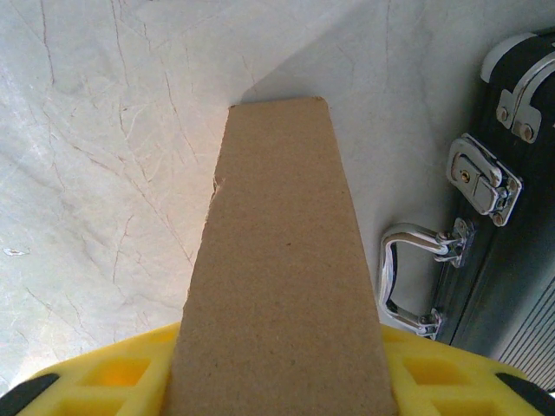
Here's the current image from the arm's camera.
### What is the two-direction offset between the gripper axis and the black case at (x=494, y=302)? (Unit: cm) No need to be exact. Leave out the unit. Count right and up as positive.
(11, -5)

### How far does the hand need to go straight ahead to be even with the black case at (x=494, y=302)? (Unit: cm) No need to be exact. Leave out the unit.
7

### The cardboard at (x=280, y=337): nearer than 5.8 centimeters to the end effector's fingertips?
yes

